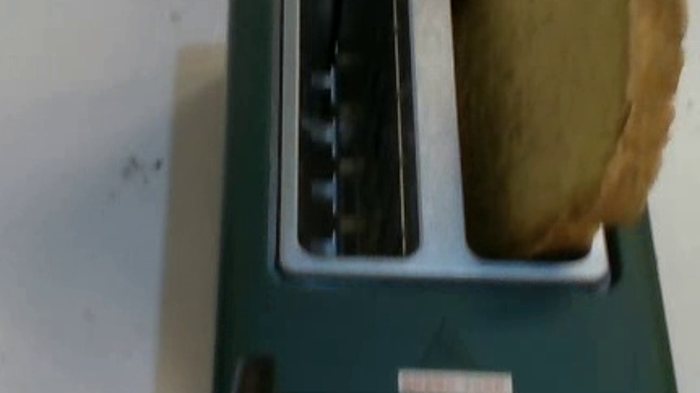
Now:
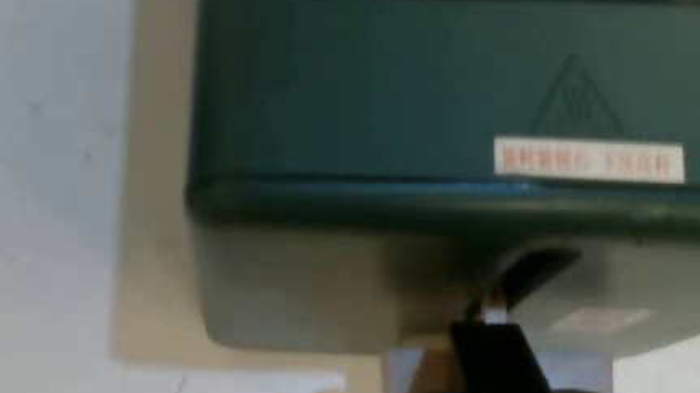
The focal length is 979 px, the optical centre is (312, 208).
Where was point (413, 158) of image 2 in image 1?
[349, 384]
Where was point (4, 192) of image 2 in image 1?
[65, 382]
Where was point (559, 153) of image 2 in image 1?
[437, 379]
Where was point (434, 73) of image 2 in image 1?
[362, 331]
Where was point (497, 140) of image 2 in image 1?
[400, 371]
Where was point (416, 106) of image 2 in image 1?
[351, 351]
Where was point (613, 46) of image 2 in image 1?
[469, 313]
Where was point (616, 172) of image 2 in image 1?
[471, 392]
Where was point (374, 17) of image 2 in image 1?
[326, 295]
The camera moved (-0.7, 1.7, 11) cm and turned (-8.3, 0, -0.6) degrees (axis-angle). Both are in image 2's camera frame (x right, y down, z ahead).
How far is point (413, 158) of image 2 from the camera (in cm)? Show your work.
Match in image 1: (349, 384)
Lens distortion: small
With the camera's turn undone = (349, 384) rotated by (8.3, 0, 0.6) degrees = (347, 241)
Shift in y = 241 − 158 = 83 px
Pixels from centre = 241 − 208 = 33 px
Depth = (focal length × move down − pixels from centre × move ahead) / shift = (979 × 1.7 − 33 × 11) / 83 = (1664.3 − 363) / 83 = 1301.3 / 83 = 15.7 cm
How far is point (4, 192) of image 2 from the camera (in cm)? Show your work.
Match in image 1: (65, 382)
Lens distortion: small
With the camera's turn undone = (65, 382) rotated by (8.3, 0, 0.6) degrees = (68, 236)
Shift in x = 68 − 4 = 64 px
Pixels from centre = 68 − 312 = -244 px
Depth = (focal length × move right − pixels from centre × move ahead) / shift = (979 × (-0.7) − (-244) × 11) / 64 = (-685.3 − (-2684)) / 64 = 1998.7 / 64 = 31.2 cm
